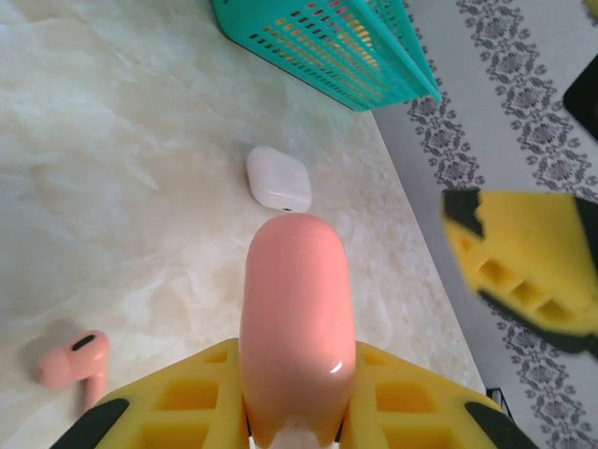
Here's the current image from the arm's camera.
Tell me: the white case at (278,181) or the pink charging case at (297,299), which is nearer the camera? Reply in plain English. It's the pink charging case.
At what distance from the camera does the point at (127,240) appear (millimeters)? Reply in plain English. About 166 mm.
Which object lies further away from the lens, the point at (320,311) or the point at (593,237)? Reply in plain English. The point at (593,237) is the more distant one.
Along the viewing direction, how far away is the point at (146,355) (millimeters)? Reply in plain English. Maybe 154 mm.
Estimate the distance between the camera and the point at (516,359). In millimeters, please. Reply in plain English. Maybe 602 mm.
